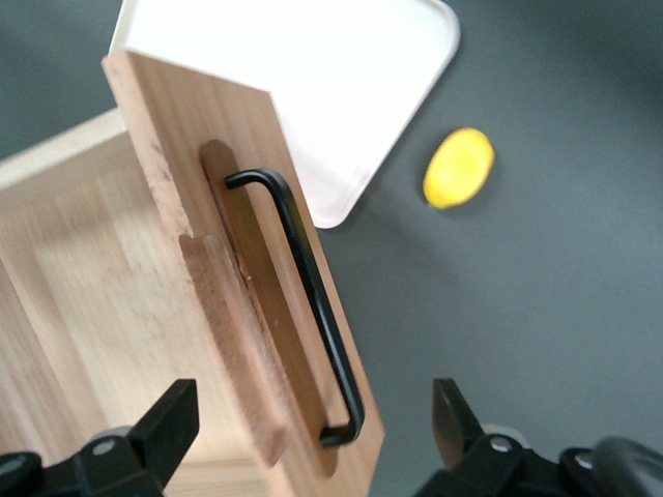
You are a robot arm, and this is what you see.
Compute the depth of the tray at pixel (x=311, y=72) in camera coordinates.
Depth: 17.6 inches.
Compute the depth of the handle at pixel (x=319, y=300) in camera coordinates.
Depth: 8.0 inches.
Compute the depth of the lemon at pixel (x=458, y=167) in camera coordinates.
Depth: 15.1 inches.
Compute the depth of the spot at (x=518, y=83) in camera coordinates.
Depth: 15.2 inches.
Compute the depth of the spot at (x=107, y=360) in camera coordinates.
Depth: 14.2 inches.
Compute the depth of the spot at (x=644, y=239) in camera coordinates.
Depth: 15.2 inches.
